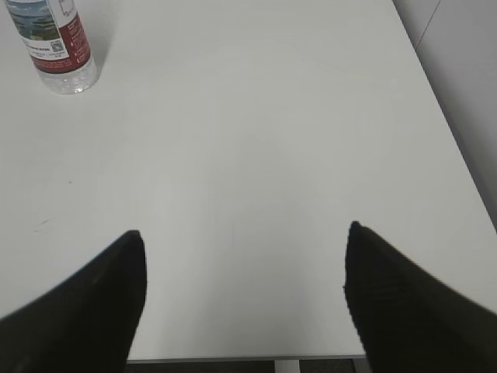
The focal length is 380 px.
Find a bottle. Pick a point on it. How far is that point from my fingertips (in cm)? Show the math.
Where the fingertips would meet: at (246, 252), depth ≈ 12.1 cm
Bottle: at (49, 26), depth ≈ 38.1 cm
Forward = object depth - fingertip depth = 38.1 - 12.1 = 26.0 cm
Right of the fingertips ≈ -19.8 cm
Down from the fingertips ≈ -17.0 cm
Distance = √(forward² + right² + down²) = √(26.0² + (-19.8)² + (-17.0)²) = 36.8 cm
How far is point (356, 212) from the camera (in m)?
0.377
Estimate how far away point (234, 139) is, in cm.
42.2
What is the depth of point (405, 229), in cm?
36.9
